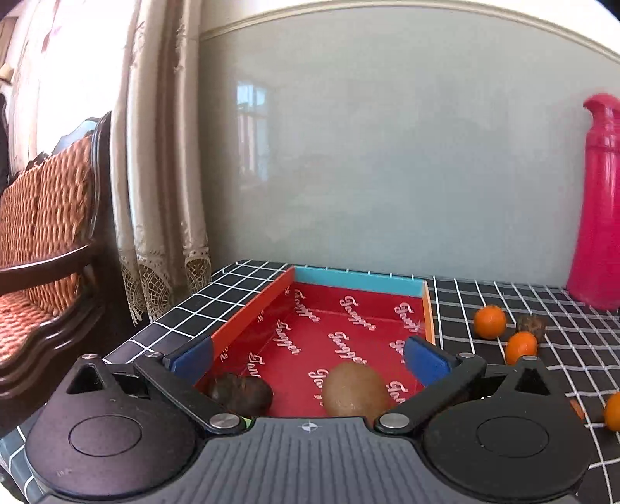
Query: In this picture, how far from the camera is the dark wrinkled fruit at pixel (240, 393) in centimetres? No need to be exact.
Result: 20 centimeters.
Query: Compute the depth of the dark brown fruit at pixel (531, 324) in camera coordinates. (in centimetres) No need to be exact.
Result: 27 centimeters.
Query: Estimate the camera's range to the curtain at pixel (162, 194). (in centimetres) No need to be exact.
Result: 53 centimeters.
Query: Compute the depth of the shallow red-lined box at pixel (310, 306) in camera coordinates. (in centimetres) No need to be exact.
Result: 38 centimeters.
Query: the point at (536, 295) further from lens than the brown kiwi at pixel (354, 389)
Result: Yes.
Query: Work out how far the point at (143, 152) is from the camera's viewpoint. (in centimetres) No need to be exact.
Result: 47 centimeters.
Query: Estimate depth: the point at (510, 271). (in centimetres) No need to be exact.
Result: 47 centimeters.
